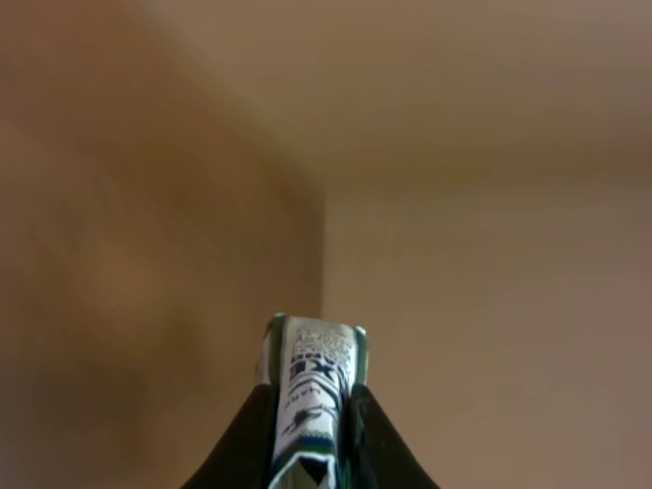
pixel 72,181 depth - 8.0 inches.
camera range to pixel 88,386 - 8.3 inches.
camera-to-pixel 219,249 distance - 13.0 inches.
